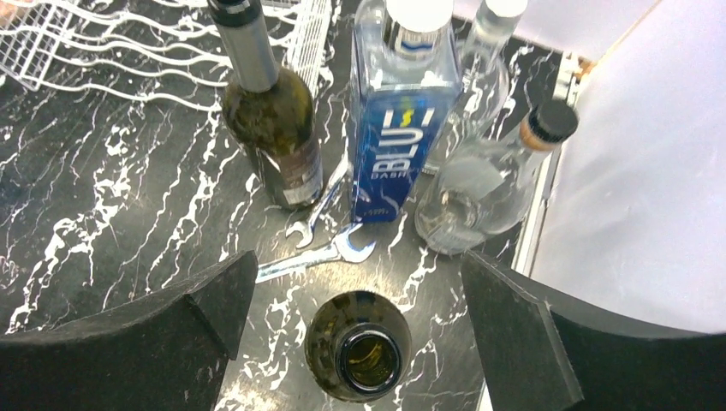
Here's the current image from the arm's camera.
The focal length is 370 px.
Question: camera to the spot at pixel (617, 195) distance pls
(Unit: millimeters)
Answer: ~364 mm

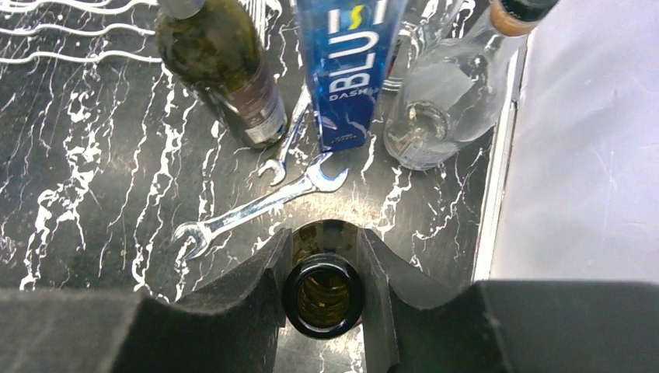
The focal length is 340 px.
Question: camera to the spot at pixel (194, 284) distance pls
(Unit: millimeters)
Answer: ~397 mm

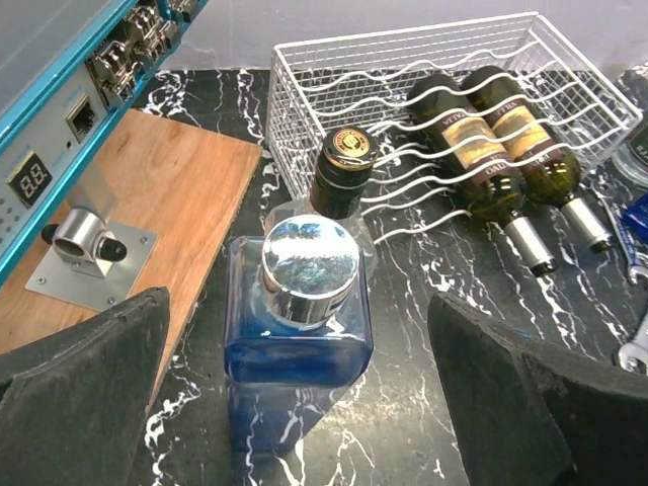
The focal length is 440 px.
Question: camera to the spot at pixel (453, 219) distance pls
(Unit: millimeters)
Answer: ~572 mm

